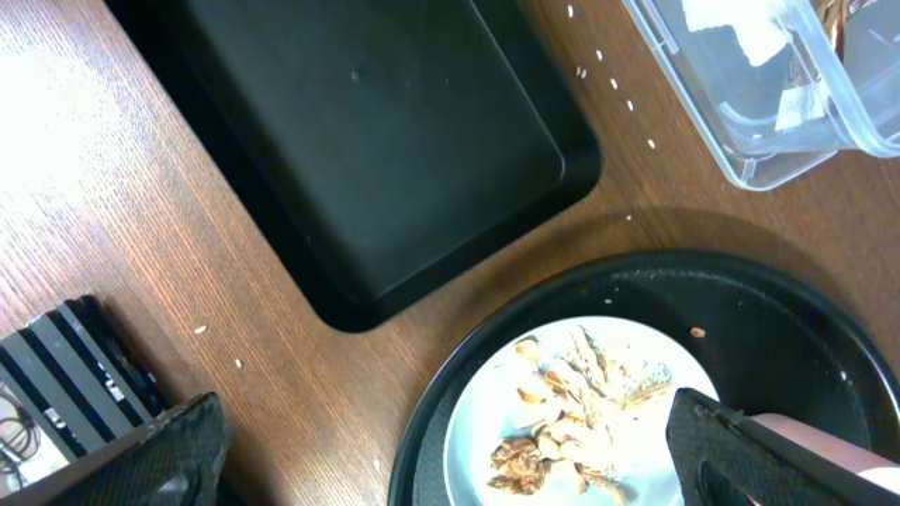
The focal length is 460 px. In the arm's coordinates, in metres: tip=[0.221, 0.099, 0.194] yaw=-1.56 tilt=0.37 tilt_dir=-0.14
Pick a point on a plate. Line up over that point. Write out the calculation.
Plate: pixel (488, 405)
Where the gripper would land: (431, 283)
Gap right in the picture ≈ 0.038 m
Gap up in the picture ≈ -0.082 m
Picture right, in the arm's axes = (cos(yaw), sin(yaw)) = (cos(-1.56), sin(-1.56)) = (0.011, -1.000)
Picture up, in the arm's axes = (-sin(yaw), cos(yaw)) = (1.000, 0.011)
Move = gap right × picture right + gap up × picture up = 0.038 × (0.011, -1.000) + (-0.082) × (1.000, 0.011) = (-0.082, -0.039) m
Goal = tip + move = (0.221, 0.099) + (-0.082, -0.039) = (0.139, 0.060) m
Distance to move = √((-0.082)² + (-0.039)²) = 0.091 m
Lined up before moving (within 0.02 m)? 0.091 ≥ 0.02, so no
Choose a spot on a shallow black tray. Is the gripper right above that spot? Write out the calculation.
Shallow black tray: pixel (785, 353)
Where the gripper would land: (431, 283)
Gap right in the picture ≈ 0.246 m
Gap up in the picture ≈ -0.053 m
Picture right, in the arm's axes = (cos(yaw), sin(yaw)) = (cos(-1.56), sin(-1.56)) = (0.011, -1.000)
Picture up, in the arm's axes = (-sin(yaw), cos(yaw)) = (1.000, 0.011)
Move = gap right × picture right + gap up × picture up = 0.246 × (0.011, -1.000) + (-0.053) × (1.000, 0.011) = (-0.050, -0.247) m
Goal = tip + move = (0.221, 0.099) + (-0.050, -0.247) = (0.171, -0.148) m
Distance to move = √((-0.050)² + (-0.247)²) = 0.252 m
Lined up (within 0.02 m)? 0.252 ≥ 0.02, so no
